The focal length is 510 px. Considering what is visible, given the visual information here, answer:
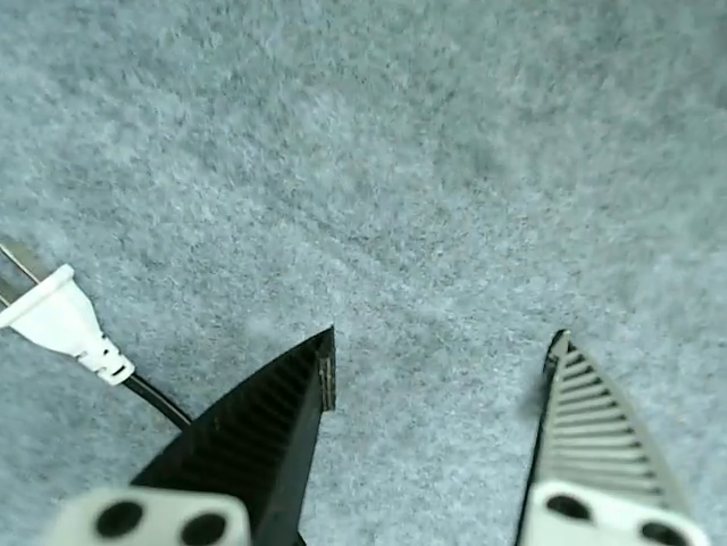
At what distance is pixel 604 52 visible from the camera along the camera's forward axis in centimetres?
12.6

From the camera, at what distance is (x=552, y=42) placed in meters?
0.125

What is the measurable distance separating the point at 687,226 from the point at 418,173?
0.251 feet

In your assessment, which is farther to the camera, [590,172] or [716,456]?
[716,456]

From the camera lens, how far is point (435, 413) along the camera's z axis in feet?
0.570

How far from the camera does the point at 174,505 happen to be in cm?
7.4

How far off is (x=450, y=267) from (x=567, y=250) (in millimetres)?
33

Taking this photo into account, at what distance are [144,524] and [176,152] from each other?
9.7cm

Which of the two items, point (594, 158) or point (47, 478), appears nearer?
point (594, 158)

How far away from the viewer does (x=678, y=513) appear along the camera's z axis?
7.4 cm

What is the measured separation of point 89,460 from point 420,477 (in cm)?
12.0

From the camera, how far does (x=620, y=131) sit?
0.133m

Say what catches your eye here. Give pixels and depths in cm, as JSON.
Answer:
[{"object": "white plug", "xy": [50, 317], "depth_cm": 14.7}]

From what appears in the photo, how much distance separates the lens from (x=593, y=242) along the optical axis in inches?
5.77

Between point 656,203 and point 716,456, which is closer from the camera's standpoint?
point 656,203

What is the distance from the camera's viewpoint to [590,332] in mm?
158

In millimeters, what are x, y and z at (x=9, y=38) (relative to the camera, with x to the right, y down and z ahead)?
(-88, -59, 127)

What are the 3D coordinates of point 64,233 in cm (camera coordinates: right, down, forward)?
(-8.6, -1.2, 14.9)
